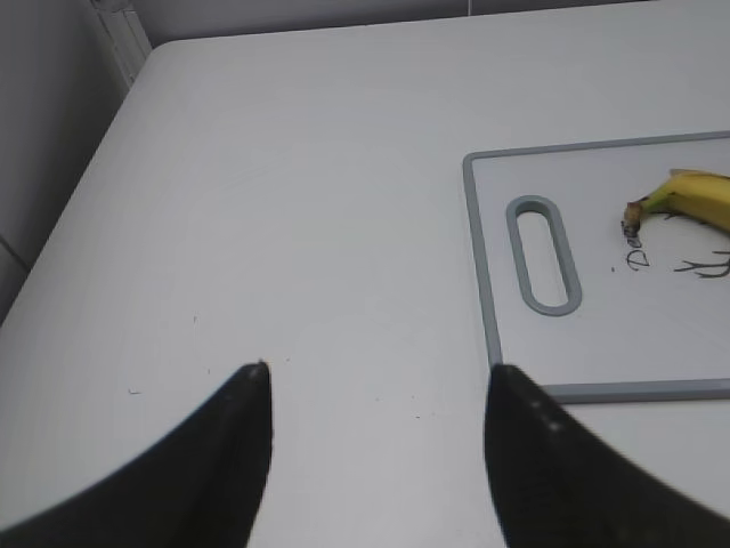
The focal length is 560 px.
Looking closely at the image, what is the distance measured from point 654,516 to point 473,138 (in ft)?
1.53

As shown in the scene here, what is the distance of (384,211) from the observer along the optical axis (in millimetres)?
463

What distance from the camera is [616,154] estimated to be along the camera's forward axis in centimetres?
46.7

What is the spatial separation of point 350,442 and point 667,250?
25.7 cm

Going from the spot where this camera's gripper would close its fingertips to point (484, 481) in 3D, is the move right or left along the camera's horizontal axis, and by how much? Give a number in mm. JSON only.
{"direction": "right", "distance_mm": 64}

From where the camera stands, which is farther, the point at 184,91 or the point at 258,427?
the point at 184,91

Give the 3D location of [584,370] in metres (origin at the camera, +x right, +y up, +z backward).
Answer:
(0.135, -0.071, -0.351)

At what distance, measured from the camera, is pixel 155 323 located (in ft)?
1.38

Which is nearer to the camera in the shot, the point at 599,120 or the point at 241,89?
the point at 599,120

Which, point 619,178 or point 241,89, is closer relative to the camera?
point 619,178

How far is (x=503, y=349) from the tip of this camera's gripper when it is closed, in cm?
26.3

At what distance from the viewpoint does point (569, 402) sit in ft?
1.12

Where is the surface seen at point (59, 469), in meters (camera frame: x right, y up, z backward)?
(-0.195, -0.135, -0.357)

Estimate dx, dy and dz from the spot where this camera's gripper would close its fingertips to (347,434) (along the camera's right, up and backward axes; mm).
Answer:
(-15, -77, -226)

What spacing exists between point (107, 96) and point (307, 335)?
465 millimetres

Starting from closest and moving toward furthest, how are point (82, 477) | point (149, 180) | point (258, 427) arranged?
point (258, 427)
point (82, 477)
point (149, 180)

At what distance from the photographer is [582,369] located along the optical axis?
0.35 meters

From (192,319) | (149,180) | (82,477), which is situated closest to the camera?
(82,477)

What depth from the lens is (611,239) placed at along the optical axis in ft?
1.35

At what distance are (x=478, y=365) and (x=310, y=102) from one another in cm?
34.2

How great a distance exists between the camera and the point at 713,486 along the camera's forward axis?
302mm

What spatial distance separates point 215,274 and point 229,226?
0.05 metres

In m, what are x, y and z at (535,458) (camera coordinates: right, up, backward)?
(0.026, -0.031, -0.088)

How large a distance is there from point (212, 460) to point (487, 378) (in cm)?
29.5

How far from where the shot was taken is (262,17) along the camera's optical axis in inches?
27.01

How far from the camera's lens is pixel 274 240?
45.9 centimetres

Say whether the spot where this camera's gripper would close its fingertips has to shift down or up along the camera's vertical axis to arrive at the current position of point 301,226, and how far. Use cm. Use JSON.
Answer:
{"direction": "up", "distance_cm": 5.8}
